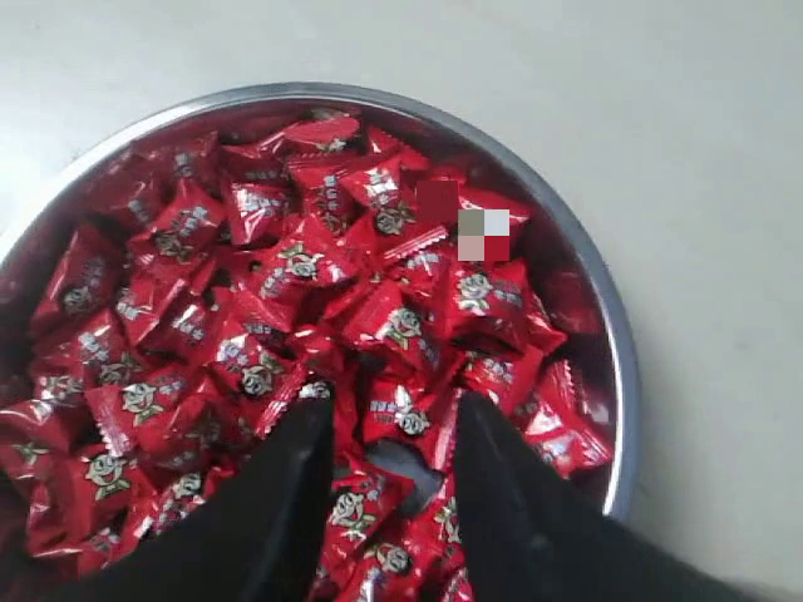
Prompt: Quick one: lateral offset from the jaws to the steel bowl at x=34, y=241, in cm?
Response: left: 13.2 centimetres

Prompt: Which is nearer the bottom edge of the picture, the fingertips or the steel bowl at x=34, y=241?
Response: the fingertips

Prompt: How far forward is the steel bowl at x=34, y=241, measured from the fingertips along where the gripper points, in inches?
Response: about 4.7 inches

